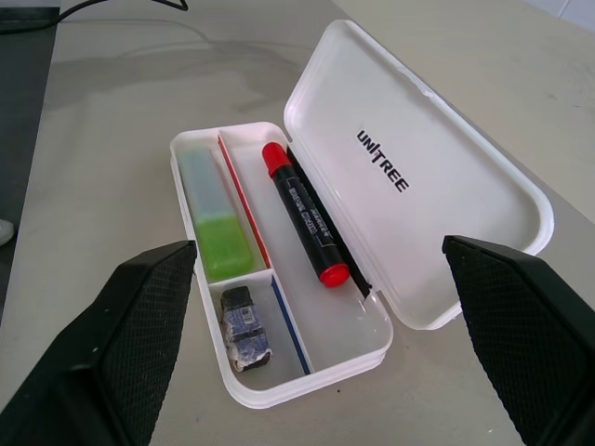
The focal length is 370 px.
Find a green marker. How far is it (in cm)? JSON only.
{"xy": [226, 253], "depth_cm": 20.9}
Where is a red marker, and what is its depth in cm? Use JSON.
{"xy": [331, 268], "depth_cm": 20.8}
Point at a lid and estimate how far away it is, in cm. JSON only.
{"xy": [403, 176], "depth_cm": 20.7}
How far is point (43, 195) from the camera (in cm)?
25.2
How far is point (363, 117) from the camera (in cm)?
23.5
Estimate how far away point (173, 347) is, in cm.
8.2
